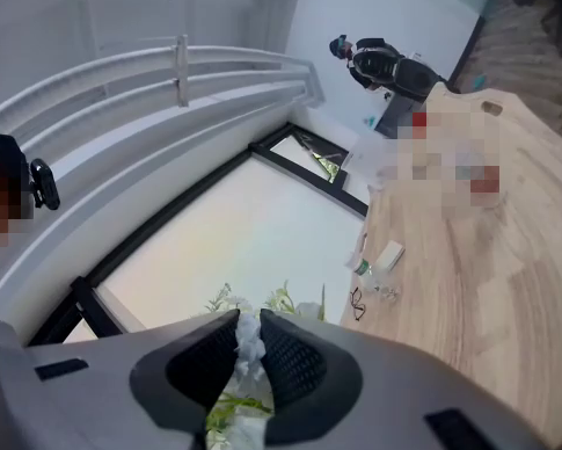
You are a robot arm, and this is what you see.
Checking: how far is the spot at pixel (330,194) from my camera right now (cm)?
approx. 140.4 centimetres
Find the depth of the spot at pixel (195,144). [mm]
approx. 916 millimetres
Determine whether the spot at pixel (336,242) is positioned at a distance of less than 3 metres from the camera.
yes
